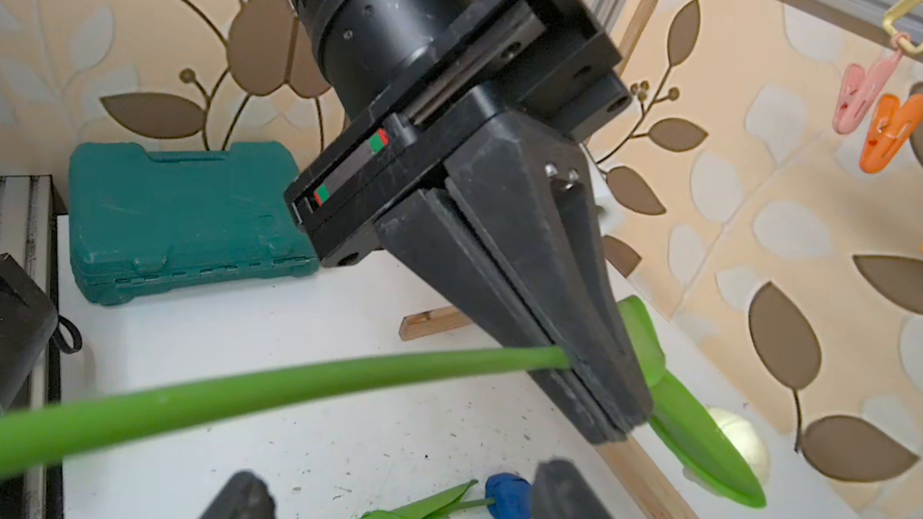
**Question:** How far left or right should I steer the arm to line up with the blue tulip at x=509, y=498? [millimetres]
**Answer:** Something like 92 millimetres right.

**Question:** What is the projected distance from the fingertips to the blue tulip at x=509, y=498 along the approach direction? [millimetres]
**Answer:** Still 220 millimetres.

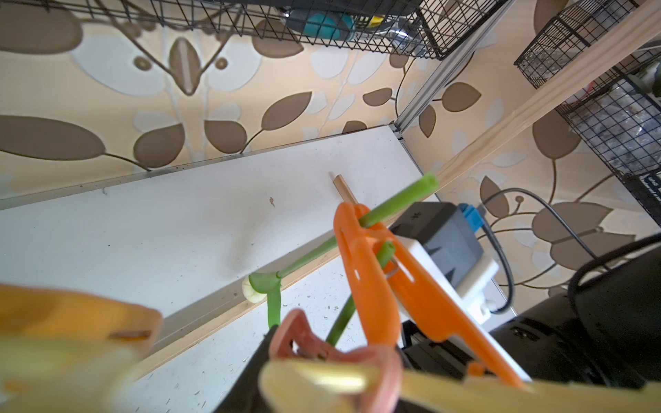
**Question:** How far left or right should I steer the arm to line up with the orange clothespin at x=360, y=272? [millimetres]
**Answer:** Something like 11 millimetres right.

